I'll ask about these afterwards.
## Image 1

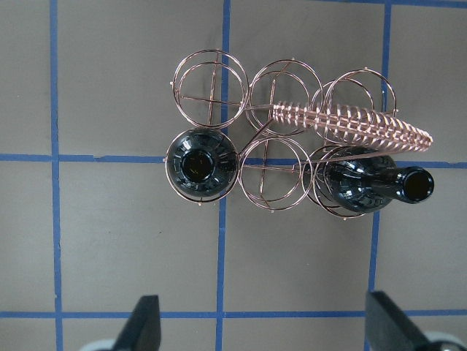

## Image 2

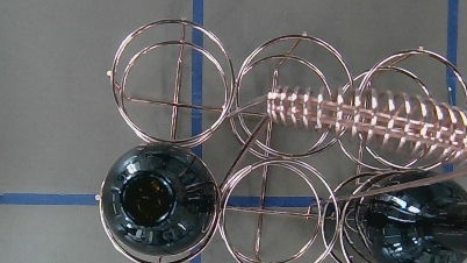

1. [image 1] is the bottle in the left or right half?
right
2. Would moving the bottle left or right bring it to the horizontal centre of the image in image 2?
right
